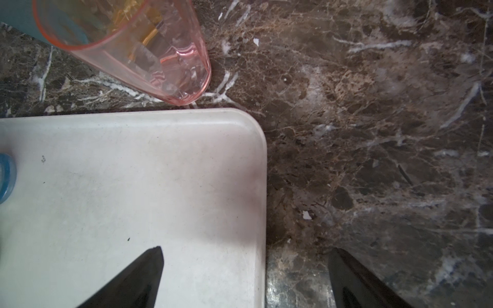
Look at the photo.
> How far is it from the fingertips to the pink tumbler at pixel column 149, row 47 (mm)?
122 mm
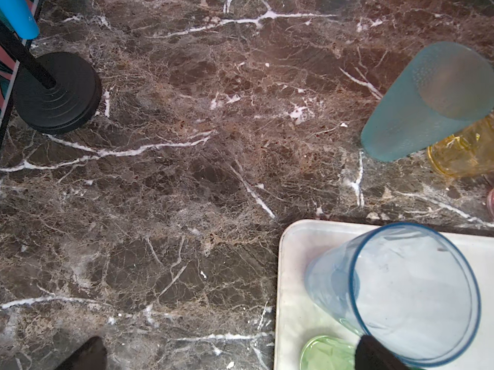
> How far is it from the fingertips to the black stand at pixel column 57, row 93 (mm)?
377 mm
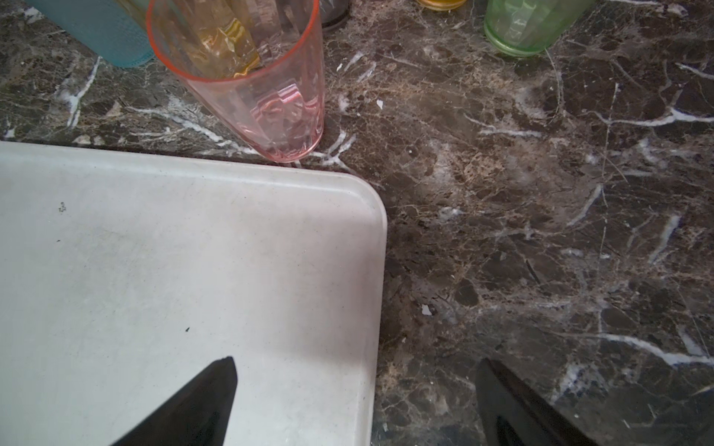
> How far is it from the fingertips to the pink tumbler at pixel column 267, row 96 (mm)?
124 mm
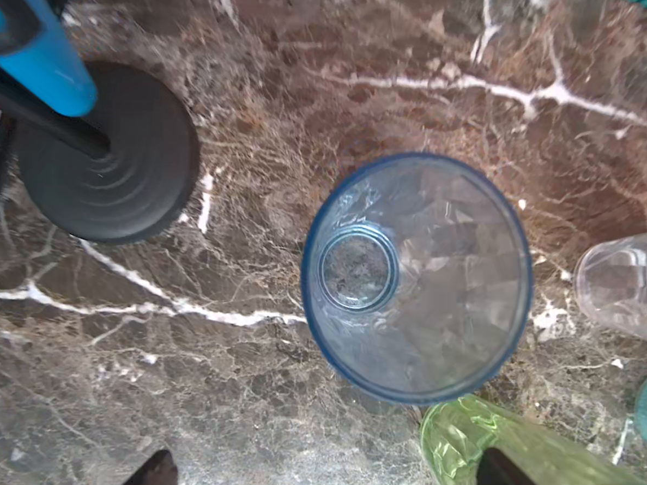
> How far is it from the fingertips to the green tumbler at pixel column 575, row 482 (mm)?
111 mm
